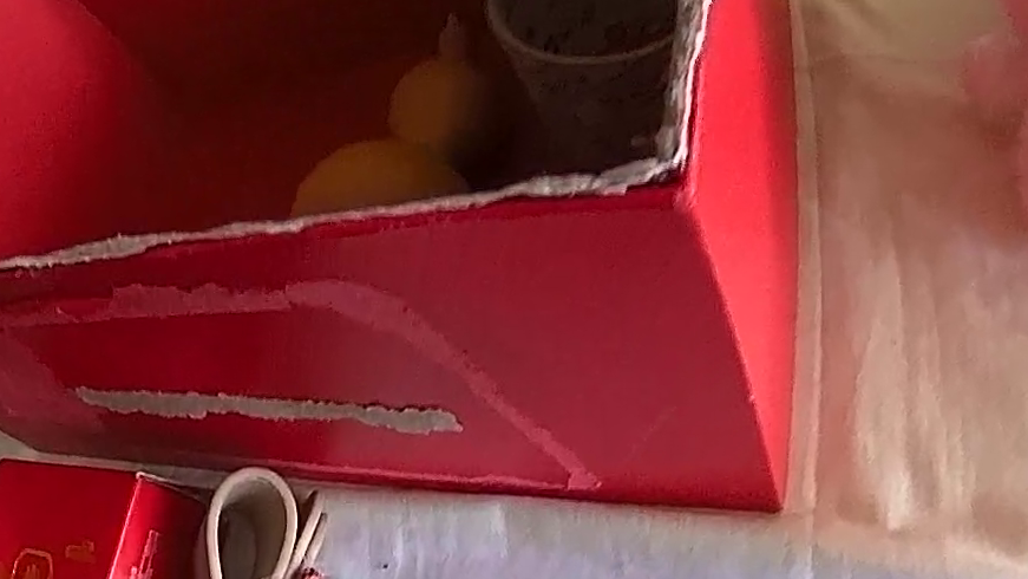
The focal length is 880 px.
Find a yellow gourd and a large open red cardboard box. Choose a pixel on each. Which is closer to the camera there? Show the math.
Yellow gourd: at (393, 151), depth: about 24.8 cm
Large open red cardboard box: at (393, 365), depth: about 17.4 cm
Comparison: 17.4 < 24.8
Closer: large open red cardboard box
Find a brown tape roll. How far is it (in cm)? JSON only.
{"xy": [588, 23], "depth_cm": 28.5}
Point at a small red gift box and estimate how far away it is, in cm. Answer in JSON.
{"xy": [64, 564], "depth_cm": 25.7}
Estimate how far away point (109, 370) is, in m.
0.218
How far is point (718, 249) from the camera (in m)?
0.119
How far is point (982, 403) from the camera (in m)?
0.188
